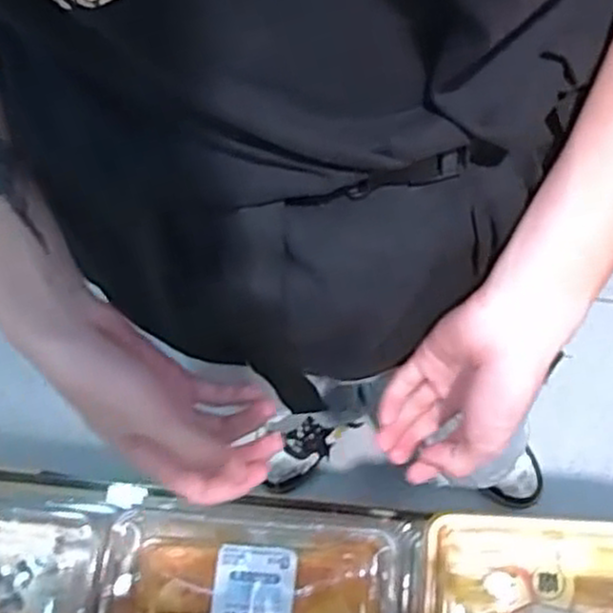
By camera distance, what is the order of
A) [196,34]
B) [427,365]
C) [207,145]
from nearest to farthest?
[196,34], [207,145], [427,365]

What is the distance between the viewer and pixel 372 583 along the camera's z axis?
0.542 m

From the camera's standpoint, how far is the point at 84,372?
0.387m

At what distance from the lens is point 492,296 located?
0.375 m

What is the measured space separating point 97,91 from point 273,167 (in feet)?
0.247

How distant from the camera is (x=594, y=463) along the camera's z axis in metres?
1.159

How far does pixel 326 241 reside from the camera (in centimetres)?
36.9

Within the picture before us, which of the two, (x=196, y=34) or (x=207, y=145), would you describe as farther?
(x=207, y=145)

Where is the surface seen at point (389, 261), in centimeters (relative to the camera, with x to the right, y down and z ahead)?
(4.1, -2.2, 37.6)

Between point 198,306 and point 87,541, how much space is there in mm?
238

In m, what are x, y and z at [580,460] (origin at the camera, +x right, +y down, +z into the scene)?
(0.433, 0.243, 1.156)

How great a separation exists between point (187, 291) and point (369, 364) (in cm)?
11.5

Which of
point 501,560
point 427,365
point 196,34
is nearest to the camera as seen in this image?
point 196,34

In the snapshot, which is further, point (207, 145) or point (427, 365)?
point (427, 365)

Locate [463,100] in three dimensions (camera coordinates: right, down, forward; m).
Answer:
(0.067, -0.087, 0.324)

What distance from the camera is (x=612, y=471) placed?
116.0 cm

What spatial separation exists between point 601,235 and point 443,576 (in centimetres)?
30.4

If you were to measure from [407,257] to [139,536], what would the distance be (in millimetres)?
303

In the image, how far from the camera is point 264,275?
1.256 feet

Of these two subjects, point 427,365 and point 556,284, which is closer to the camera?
point 556,284

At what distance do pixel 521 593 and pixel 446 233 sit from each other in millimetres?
292

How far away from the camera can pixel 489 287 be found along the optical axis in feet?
1.234

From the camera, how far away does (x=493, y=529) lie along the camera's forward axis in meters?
0.544
